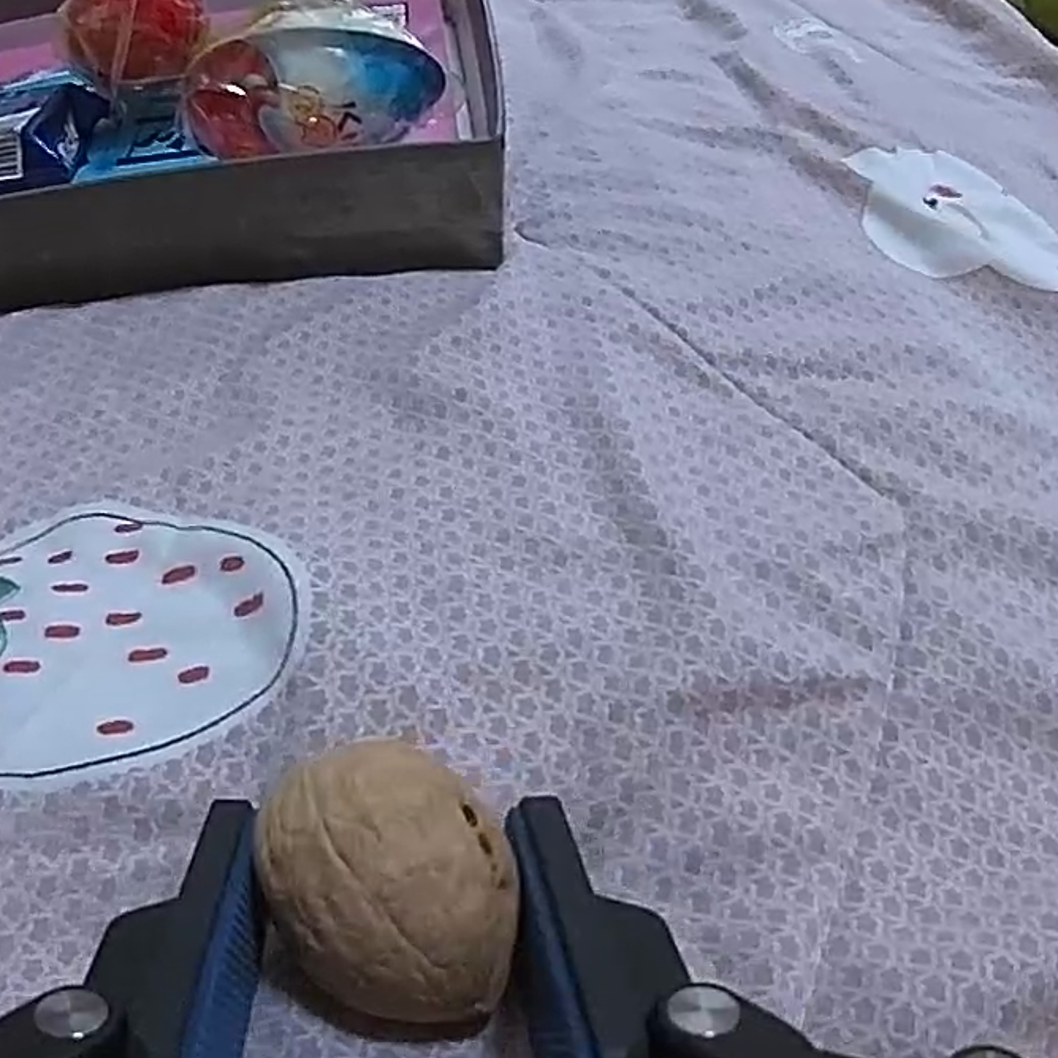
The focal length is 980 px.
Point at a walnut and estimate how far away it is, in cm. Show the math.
Position in the image: (385, 868)
Endpoints: (260, 882), (517, 882)
Size in the image = 517 - 260 = 257 px
Actual size: about 2.8 cm
Depth = focal length * actual size / size in the image = 980 * 2.8 / 257 = 10.7 cm
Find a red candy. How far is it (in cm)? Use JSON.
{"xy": [130, 18], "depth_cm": 26.2}
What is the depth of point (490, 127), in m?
0.231
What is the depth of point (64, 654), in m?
0.149
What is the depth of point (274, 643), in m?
0.149
